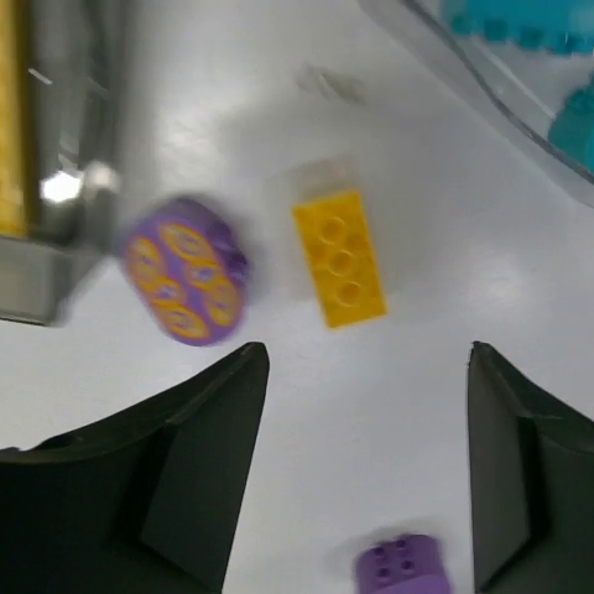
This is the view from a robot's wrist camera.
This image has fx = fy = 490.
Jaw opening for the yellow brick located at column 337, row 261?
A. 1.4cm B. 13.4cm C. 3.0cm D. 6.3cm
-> C
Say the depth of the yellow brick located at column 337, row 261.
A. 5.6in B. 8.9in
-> B
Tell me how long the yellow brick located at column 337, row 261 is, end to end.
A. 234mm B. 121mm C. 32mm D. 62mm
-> D
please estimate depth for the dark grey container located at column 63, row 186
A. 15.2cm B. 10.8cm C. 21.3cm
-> C
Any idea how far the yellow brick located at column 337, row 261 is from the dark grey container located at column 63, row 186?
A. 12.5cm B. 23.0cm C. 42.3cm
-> A
